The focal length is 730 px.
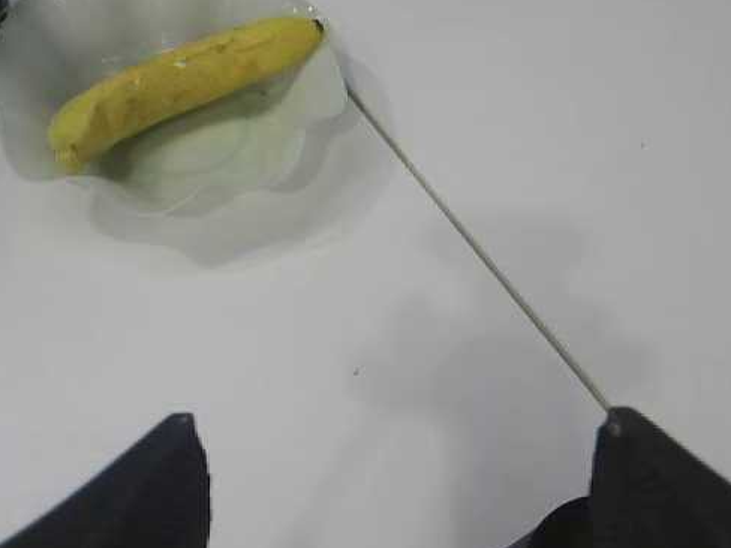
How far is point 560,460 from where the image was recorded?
0.421 m

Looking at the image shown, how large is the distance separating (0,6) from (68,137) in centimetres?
9.0

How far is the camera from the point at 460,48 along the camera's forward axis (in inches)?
23.27

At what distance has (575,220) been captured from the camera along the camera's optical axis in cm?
51.0

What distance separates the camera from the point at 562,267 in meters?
0.490

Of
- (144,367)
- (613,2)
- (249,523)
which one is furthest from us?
(613,2)

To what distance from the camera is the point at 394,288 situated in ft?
1.554

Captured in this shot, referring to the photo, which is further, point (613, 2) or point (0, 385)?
point (613, 2)

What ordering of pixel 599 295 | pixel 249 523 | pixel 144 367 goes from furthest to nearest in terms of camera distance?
pixel 599 295, pixel 144 367, pixel 249 523

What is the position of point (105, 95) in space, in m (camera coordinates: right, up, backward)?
(-0.162, 0.112, -0.472)

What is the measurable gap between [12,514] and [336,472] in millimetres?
166

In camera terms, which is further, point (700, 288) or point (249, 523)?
point (700, 288)

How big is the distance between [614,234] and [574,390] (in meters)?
0.126

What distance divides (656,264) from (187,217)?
317mm

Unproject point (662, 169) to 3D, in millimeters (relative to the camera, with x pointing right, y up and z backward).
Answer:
(221, 78, -539)

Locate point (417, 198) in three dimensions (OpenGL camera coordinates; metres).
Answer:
(0.036, 0.053, -0.512)

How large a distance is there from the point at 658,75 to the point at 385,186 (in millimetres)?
256

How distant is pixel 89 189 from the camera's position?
49.7cm

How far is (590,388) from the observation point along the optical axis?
1.462 feet

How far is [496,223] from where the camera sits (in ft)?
1.658

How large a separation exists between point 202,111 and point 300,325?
0.584ft

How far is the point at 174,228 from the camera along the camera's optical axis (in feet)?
1.594

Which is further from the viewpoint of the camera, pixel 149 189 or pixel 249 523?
pixel 149 189
